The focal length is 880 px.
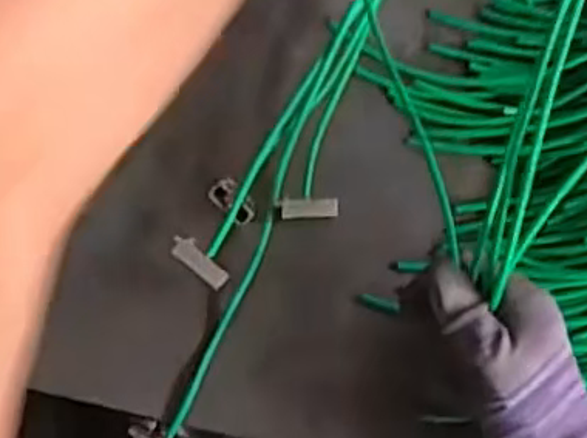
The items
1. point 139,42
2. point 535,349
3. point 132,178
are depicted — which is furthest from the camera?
point 132,178

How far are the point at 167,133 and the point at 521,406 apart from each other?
26.2cm

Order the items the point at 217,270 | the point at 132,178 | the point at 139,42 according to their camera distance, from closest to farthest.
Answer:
the point at 139,42 < the point at 217,270 < the point at 132,178

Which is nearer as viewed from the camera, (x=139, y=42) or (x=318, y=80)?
(x=139, y=42)

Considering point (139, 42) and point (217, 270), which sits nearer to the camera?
point (139, 42)

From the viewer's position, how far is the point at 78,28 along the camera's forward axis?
0.229 metres

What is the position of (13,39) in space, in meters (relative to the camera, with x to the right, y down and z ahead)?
(-0.068, -0.044, 0.218)

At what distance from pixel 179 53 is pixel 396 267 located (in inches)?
11.17

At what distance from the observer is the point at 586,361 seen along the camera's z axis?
0.485 m

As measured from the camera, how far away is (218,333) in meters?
0.509

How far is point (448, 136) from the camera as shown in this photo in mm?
537

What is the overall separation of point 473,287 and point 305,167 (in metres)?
0.134

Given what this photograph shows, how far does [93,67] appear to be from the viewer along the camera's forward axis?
0.235m

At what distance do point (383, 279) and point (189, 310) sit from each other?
0.121 metres

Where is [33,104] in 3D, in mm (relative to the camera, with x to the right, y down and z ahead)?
(-64, -29, 221)

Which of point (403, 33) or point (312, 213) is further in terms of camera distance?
point (403, 33)

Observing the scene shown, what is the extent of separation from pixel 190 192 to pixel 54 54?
1.051 ft

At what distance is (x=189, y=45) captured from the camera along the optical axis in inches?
10.45

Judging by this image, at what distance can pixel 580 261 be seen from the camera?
19.29 inches

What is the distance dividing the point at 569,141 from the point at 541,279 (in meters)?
0.081

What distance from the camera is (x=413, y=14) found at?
1.863 feet

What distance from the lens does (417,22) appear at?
56.5cm

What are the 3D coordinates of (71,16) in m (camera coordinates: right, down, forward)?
(-0.056, -0.052, 0.227)
